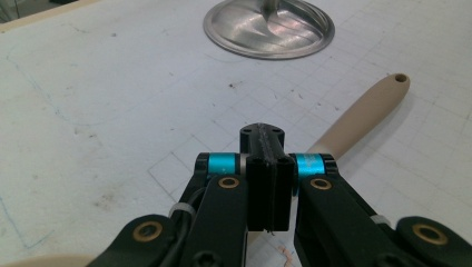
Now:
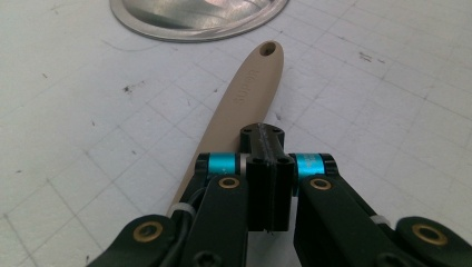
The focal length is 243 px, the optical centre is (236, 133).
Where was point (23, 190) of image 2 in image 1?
[178, 139]
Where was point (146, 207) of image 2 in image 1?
hidden
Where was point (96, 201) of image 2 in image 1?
[227, 148]
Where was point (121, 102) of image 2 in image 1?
[229, 93]
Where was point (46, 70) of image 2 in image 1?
[171, 70]
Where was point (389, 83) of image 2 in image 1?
[408, 93]
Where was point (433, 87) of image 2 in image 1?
[438, 97]
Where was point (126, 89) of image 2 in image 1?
[231, 85]
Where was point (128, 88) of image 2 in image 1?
[232, 85]
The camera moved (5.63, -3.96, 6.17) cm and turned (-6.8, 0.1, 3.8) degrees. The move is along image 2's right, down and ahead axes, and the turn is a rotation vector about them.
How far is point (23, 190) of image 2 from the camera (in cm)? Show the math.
In image 1: (178, 139)
Lens distortion: small
Corrected for the turn = (178, 139) rotated by (6.8, -0.1, -3.8) degrees = (177, 114)
Shift in x = 177 - 23 = 154 px
Pixels from centre = 177 - 236 = -59 px
Depth = (focal length · move right - pixels from centre · move ahead) / shift = (243 · 5.63 - (-59) · 6.17) / 154 = (1368.09 - (-364.03)) / 154 = 1732.12 / 154 = 11.2 cm
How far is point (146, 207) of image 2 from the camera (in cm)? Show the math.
In image 1: hidden, so can't triangulate
Depth by eye ≈ 10.5 cm
